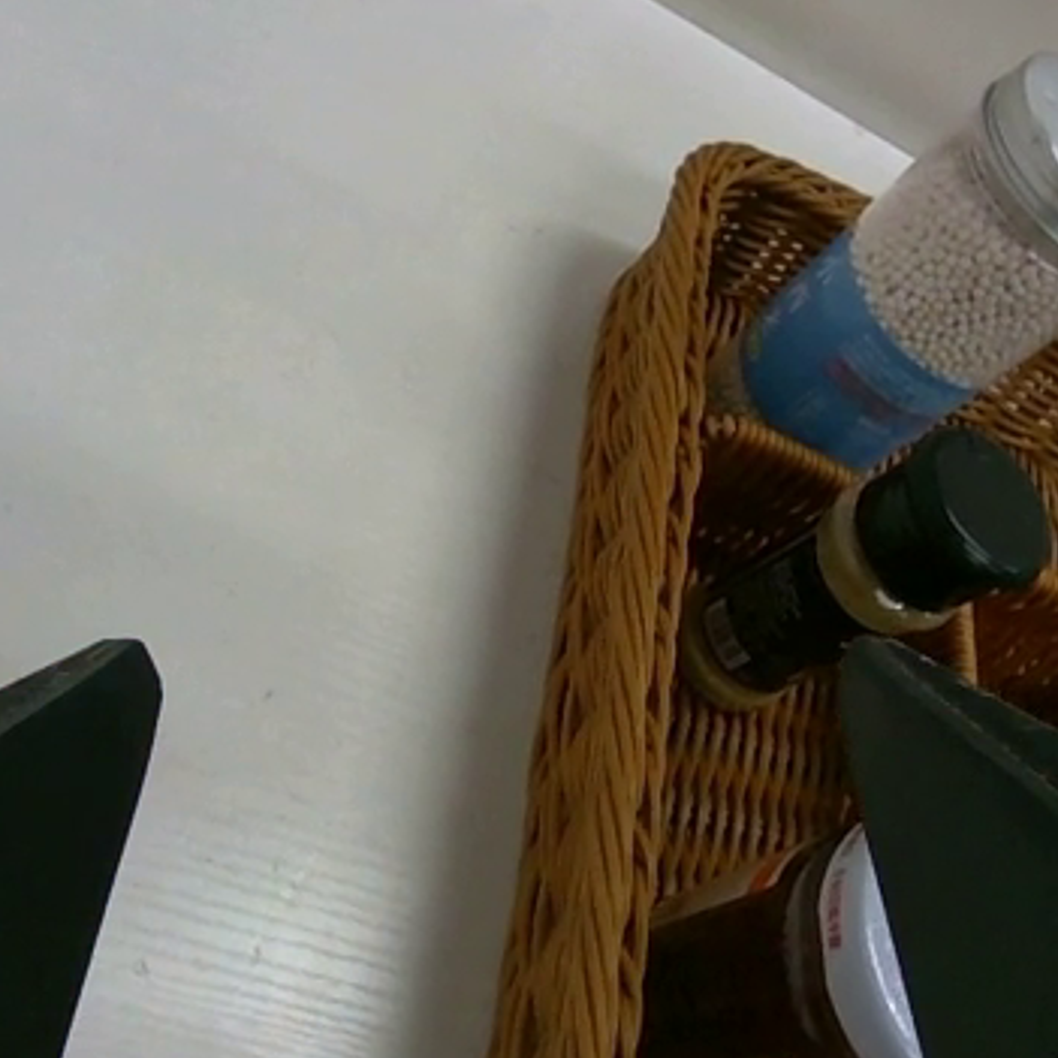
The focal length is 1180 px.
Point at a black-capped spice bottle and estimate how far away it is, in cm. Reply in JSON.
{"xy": [935, 535], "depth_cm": 26.2}
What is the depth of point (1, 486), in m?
0.282
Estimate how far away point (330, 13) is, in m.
0.415
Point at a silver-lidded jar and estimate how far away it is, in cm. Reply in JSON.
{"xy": [1017, 227], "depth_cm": 27.5}
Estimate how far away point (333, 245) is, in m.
0.365
